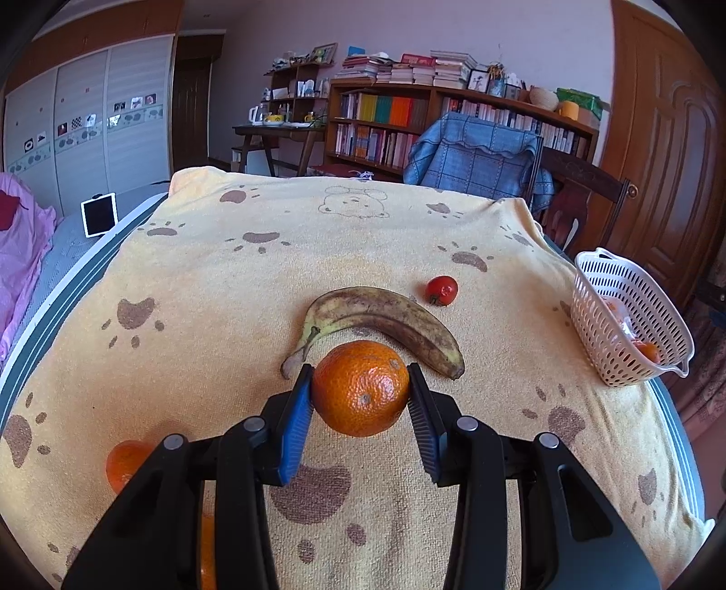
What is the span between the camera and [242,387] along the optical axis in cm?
15.9

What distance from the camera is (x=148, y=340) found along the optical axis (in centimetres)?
16.8

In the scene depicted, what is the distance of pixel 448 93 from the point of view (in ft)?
3.442

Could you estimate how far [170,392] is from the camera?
0.144 m

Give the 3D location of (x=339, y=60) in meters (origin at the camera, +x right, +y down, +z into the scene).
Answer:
(-0.167, -1.878, 1.595)

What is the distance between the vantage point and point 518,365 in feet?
0.661

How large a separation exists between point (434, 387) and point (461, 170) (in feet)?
3.656

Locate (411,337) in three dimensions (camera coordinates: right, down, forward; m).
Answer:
(0.035, 0.027, 0.191)

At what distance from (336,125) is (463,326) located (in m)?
1.908

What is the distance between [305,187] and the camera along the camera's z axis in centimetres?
41.5

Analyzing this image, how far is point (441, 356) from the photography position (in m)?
0.178

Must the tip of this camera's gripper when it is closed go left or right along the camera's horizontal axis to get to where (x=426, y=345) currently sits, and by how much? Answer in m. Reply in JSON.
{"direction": "right", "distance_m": 0.045}

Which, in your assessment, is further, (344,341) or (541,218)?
(541,218)

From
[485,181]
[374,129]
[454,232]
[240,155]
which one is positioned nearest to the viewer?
[454,232]

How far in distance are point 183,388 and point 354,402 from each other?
0.126m

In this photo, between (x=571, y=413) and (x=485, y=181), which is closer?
(x=571, y=413)

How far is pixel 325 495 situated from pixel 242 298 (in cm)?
16.2

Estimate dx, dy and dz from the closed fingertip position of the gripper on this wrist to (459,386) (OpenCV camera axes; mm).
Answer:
(70, 27, 51)

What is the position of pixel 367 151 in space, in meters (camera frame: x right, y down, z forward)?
(0.041, -0.941, 1.603)

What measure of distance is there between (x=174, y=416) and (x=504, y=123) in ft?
4.753

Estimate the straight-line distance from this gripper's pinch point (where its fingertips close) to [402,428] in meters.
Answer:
0.055

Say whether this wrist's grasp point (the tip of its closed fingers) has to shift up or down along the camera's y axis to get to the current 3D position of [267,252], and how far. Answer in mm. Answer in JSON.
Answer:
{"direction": "up", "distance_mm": 81}

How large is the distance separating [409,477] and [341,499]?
3.9 cm

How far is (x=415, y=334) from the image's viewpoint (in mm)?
189

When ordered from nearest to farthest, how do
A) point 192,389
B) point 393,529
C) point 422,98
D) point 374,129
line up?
point 393,529 → point 192,389 → point 422,98 → point 374,129

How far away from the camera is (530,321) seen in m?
0.247
